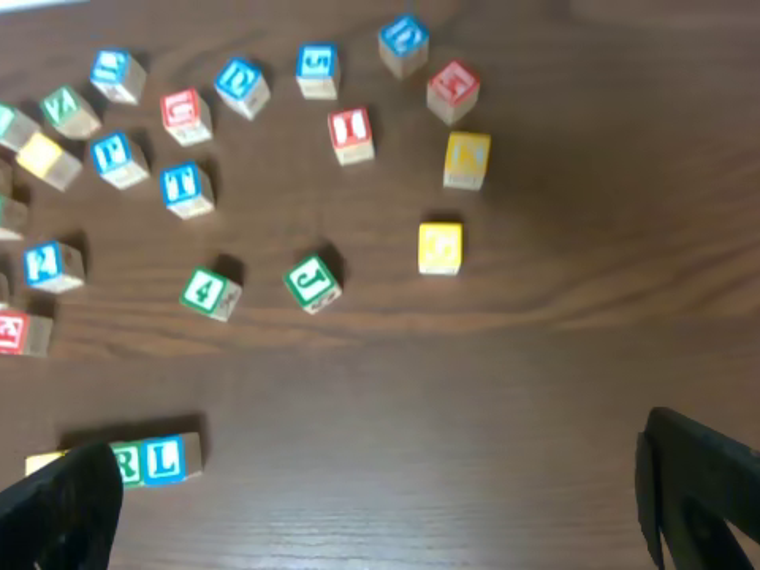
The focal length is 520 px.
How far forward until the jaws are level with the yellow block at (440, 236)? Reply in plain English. The remaining forward travel before the fingers are even with the yellow block at (440, 236) is 28.0 cm.
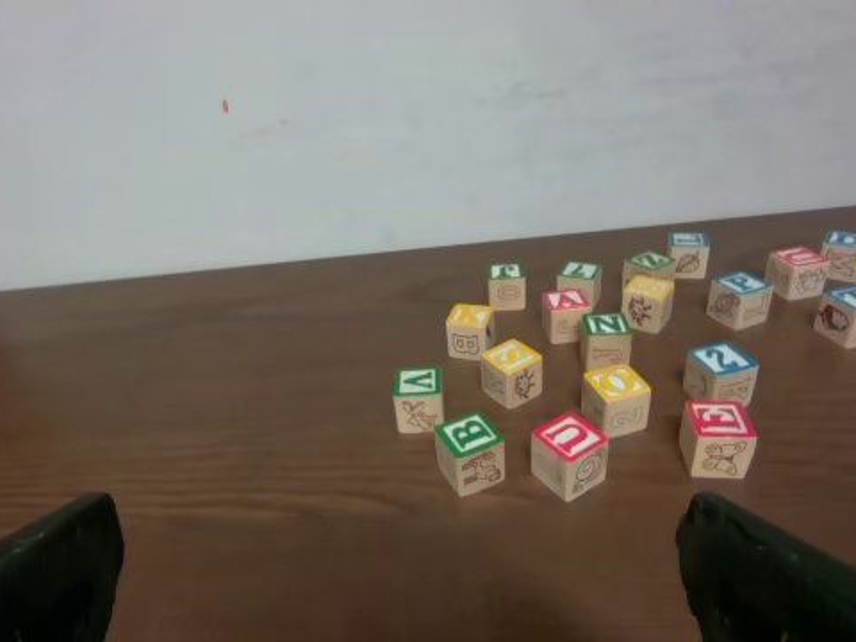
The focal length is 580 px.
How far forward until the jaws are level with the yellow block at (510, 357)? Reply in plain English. The remaining forward travel before the fingers are even with the yellow block at (510, 357) is 26.1 cm.
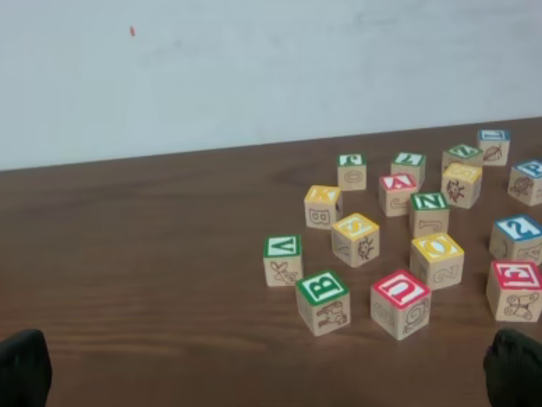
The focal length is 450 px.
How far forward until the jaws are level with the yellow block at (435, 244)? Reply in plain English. The remaining forward travel before the fingers are even with the yellow block at (435, 244) is 22.6 cm.
